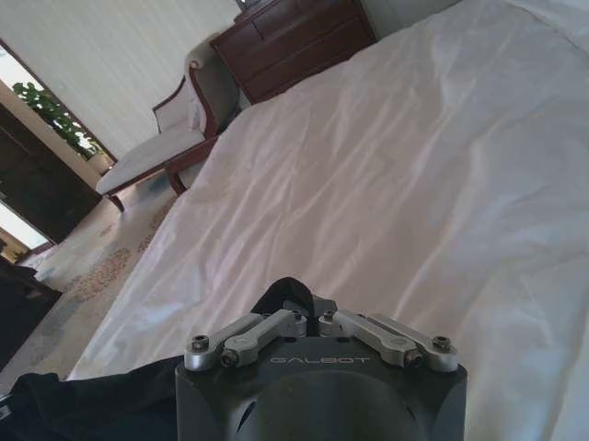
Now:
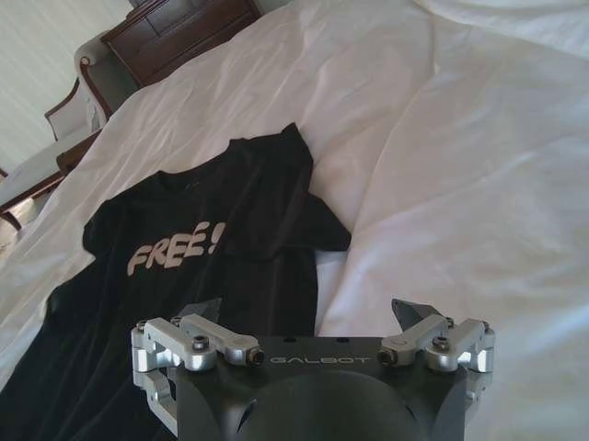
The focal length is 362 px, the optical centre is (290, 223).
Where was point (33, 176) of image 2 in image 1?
[138, 167]
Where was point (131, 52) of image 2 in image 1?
[235, 55]
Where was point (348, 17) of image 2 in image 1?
[505, 77]
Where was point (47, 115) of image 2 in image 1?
[154, 109]
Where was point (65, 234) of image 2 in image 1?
[184, 281]
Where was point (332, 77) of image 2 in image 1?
[492, 166]
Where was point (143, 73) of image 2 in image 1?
[244, 76]
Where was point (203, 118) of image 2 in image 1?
[325, 173]
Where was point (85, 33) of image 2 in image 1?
[194, 34]
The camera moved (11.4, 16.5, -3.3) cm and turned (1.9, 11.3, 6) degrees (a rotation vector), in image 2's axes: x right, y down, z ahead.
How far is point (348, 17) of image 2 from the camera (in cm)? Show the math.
Same point in image 1: (505, 77)
Lens distortion: small
With the camera's turn undone = (505, 77) rotated by (-1.9, -11.3, -6) degrees = (402, 86)
Parallax in y = 86 - 17 = 69 px
Pixels from centre = 86 - 223 = -137 px
Depth = (focal length · move down - pixels from centre · move ahead) / parallax = (362 · 16.5 - (-137) · (-3.3)) / 69 = (5973 - 452.1) / 69 = 5520.9 / 69 = 80.0 cm
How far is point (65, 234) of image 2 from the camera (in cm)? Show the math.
Same point in image 1: (184, 281)
Lens distortion: small
With the camera's turn undone = (184, 281) rotated by (-1.9, -11.3, -6) degrees = (108, 314)
Parallax in y = 314 - 234 = 80 px
Pixels from centre = 314 - 223 = 91 px
Depth = (focal length · move down - pixels from centre · move ahead) / parallax = (362 · 16.5 - 91 · (-3.3)) / 80 = (5973 - (-300.3)) / 80 = 6273.3 / 80 = 78.4 cm
